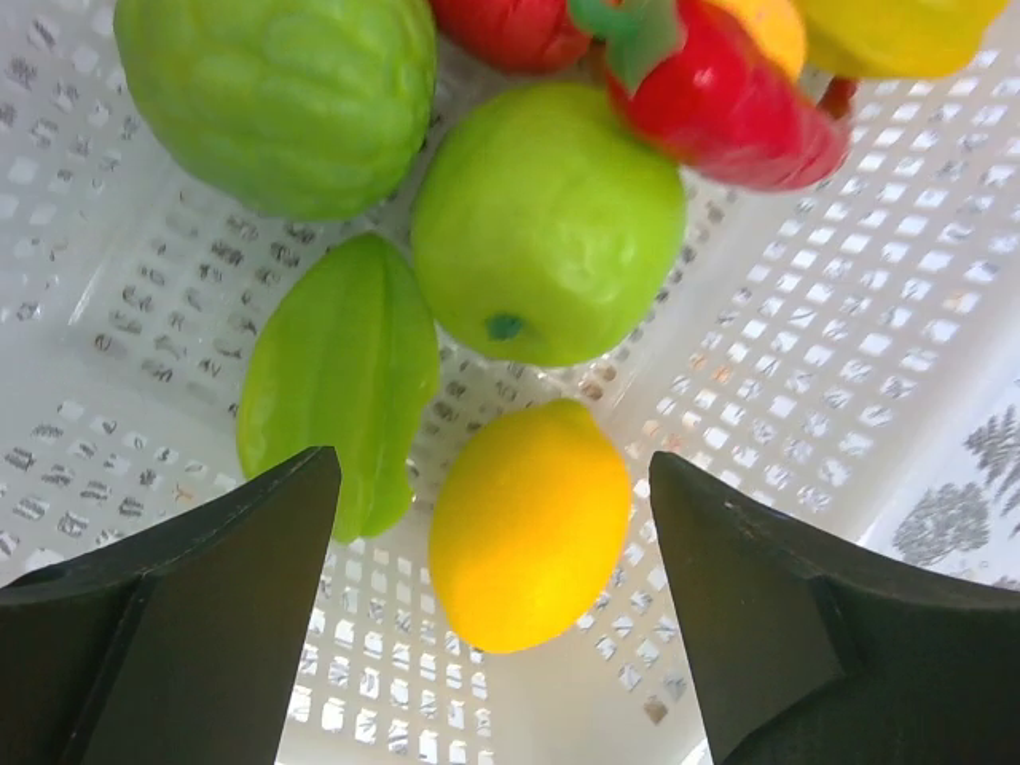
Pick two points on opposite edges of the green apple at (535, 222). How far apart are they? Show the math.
Actual size ~ 7.4 cm
Opposite edges: (448, 137), (638, 323)
Size in the image = sqrt((638 - 448)**2 + (323 - 137)**2) = 266 px
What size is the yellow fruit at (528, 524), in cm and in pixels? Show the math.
Actual size ~ 7.8 cm
Opposite edges: (444, 608), (610, 443)
Size in the image = sqrt((610 - 444)**2 + (608 - 443)**2) = 234 px
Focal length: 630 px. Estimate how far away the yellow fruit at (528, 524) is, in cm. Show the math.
Depth = focal length * actual size / size in the image = 630 * 7.8 / 234 = 21.0 cm
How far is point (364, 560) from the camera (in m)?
0.236
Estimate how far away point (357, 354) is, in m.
0.182
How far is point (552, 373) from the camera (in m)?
0.252
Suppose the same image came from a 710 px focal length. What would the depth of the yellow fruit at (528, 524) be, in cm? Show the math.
Depth = focal length * actual size / size in the image = 710 * 7.8 / 234 = 23.7 cm
